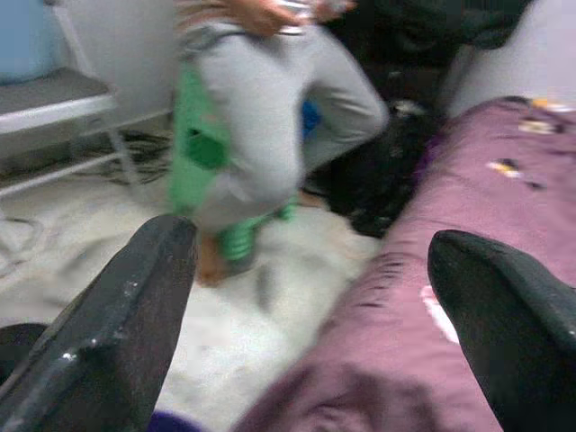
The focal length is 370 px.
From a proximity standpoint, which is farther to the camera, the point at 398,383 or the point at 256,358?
the point at 256,358

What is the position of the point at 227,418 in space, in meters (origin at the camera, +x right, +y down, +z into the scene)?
(-0.134, 0.428, 0.776)

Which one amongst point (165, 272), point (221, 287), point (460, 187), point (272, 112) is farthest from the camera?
point (221, 287)

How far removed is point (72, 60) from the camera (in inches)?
42.52

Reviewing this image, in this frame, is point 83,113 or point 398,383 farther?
point 83,113

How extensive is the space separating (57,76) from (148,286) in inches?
45.80

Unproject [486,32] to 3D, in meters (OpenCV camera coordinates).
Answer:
(0.562, -0.527, 1.046)

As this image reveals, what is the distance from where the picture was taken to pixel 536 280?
0.069 meters

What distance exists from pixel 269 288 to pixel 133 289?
998 millimetres

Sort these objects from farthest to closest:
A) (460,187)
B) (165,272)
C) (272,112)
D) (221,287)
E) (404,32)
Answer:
(404,32), (221,287), (460,187), (272,112), (165,272)

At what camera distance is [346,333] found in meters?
0.502

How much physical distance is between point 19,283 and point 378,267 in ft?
2.876

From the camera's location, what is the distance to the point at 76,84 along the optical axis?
971 mm

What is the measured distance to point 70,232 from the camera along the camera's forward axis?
41.93 inches

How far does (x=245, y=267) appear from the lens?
42.61 inches

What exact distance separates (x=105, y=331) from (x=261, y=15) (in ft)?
2.528

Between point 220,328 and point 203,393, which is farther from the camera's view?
point 220,328

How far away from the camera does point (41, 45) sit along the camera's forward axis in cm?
96.2

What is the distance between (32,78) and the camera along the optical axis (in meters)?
0.952

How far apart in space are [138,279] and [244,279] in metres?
1.004

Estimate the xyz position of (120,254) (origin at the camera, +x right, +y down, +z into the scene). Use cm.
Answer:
(-3.4, 0.8, 7.4)

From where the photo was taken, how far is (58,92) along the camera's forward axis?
91.8cm
